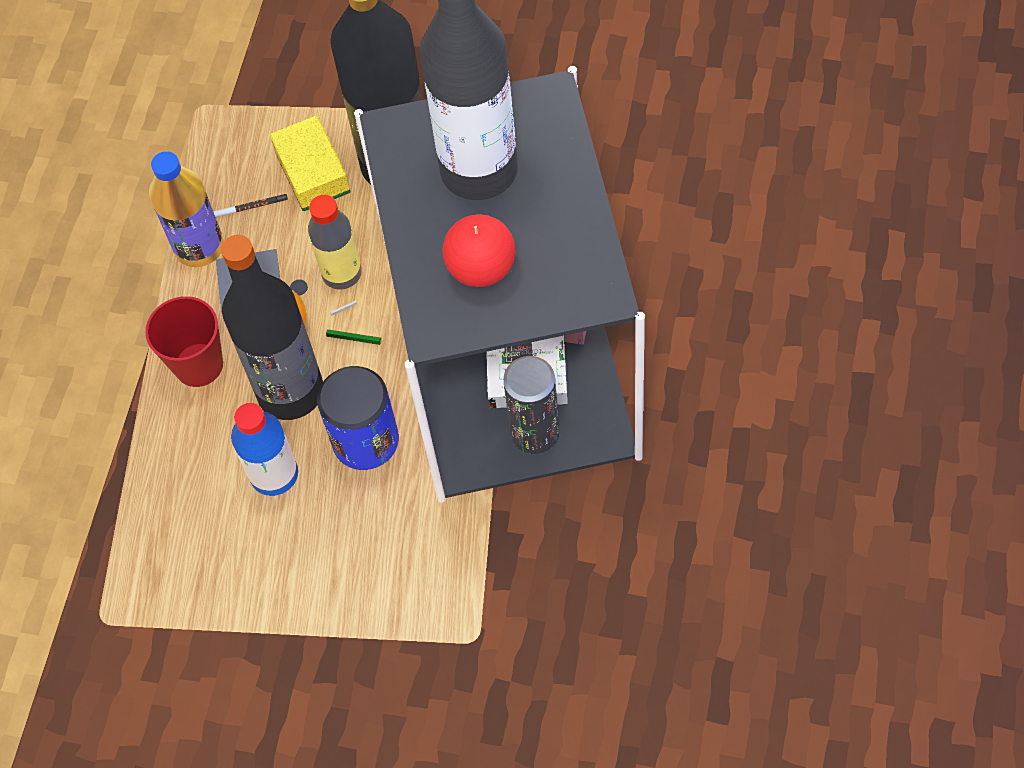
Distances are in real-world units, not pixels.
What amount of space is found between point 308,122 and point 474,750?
0.772 meters

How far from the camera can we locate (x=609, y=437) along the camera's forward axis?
1.904 metres

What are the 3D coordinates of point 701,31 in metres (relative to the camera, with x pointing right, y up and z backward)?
(0.232, 0.432, -2.155)

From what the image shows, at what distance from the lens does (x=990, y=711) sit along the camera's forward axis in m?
1.750

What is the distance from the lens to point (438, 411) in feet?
6.333

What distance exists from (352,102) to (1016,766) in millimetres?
980

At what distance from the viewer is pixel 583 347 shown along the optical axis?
195.6 centimetres

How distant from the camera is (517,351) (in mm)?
1926

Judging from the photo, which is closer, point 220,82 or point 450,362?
point 450,362

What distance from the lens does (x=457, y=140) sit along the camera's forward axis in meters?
1.606

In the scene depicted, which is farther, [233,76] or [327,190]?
[233,76]

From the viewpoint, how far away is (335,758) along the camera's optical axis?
176.7cm

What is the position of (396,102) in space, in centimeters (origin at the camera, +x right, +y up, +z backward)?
(-12.6, 30.8, -192.5)

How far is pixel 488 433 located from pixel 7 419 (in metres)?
1.172

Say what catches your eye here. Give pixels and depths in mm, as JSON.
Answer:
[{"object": "can", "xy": [358, 417], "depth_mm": 1817}, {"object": "pen", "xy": [250, 205], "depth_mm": 2069}]

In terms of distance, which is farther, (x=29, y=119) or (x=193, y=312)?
(x=29, y=119)

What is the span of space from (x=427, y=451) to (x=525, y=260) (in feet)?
0.784

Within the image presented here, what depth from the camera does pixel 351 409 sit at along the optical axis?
182.2 centimetres
